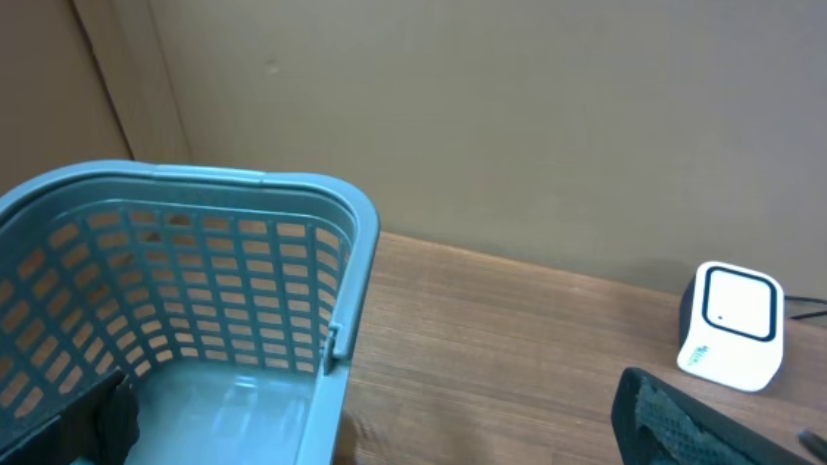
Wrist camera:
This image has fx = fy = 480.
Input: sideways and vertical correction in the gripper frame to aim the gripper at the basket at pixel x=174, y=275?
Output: Shift 19.7cm left and 17.5cm down.
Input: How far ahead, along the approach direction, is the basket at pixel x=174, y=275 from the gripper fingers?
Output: Something like 32.4cm.
